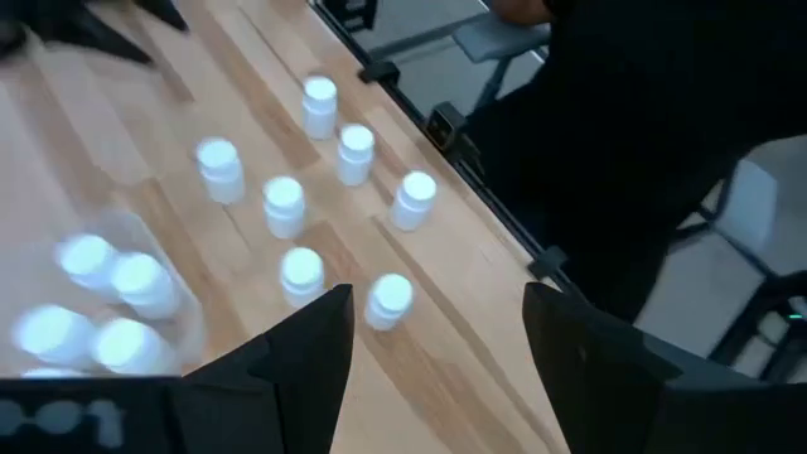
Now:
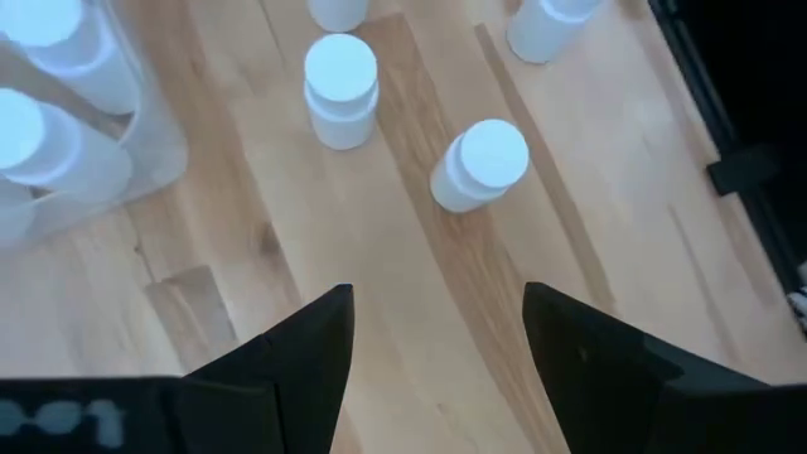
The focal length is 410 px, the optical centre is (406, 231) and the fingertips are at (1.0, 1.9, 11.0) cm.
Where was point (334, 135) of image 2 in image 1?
[300, 301]
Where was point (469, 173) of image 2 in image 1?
[383, 305]
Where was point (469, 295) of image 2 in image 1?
[406, 382]
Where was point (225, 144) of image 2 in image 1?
[229, 320]
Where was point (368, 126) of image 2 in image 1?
[319, 292]
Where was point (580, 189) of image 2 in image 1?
[456, 297]
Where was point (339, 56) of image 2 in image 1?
[301, 261]
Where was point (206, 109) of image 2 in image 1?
[214, 301]
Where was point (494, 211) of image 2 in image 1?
[407, 324]
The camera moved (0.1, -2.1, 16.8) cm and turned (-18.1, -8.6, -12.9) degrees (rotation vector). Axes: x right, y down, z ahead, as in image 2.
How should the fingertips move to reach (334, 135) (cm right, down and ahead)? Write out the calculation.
In image 1: (300, 301)
Lens distortion: small
Corrected for the turn = (300, 301) rotated by (18.1, 8.6, 12.9) degrees = (365, 153)
Shift in x = 365 - 334 = 31 px
Pixels from centre = 365 - 406 = -41 px
Depth = (focal length * move right - pixels from centre * move ahead) / shift = (410 * 0.1 - (-41) * 16.8) / 31 = (41 - (-688.8)) / 31 = 729.8 / 31 = 23.5 cm
Right of the camera = (x - centre x) * depth / focal length = (334 - 406) * 23.5 / 410 = -4.1 cm
Down from the camera = (y - centre y) * depth / focal length = (135 - 231) * 23.5 / 410 = -5.5 cm
From the fingertips = (right, down, depth) - fingertips = (-4.1, -5.5, 23.5) - (1.0, 1.9, 11.0) = (-5.1, -7.4, 12.5) cm
Between the fingers? no
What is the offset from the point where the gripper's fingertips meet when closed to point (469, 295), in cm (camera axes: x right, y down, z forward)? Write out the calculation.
In image 1: (406, 382)
Lens distortion: small
Corrected for the turn = (406, 382) rotated by (18.1, 8.6, 12.9) degrees = (448, 251)
Shift in y = 251 - 295 = -44 px
Pixels from centre = 251 - 231 = 20 px
Depth = (focal length * move down - pixels from centre * move ahead) / shift = (410 * (-2.1) - 20 * 16.8) / (-44) = (-861 - 336) / (-44) = -1197 / (-44) = 27.2 cm
Right of the camera = (x - centre x) * depth / focal length = (469 - 406) * 27.2 / 410 = 4.2 cm
Down from the camera = (y - centre y) * depth / focal length = (295 - 231) * 27.2 / 410 = 4.2 cm
From the fingertips = (right, down, depth) - fingertips = (4.2, 4.2, 27.2) - (1.0, 1.9, 11.0) = (3.2, 2.3, 16.2) cm
Between the fingers? no
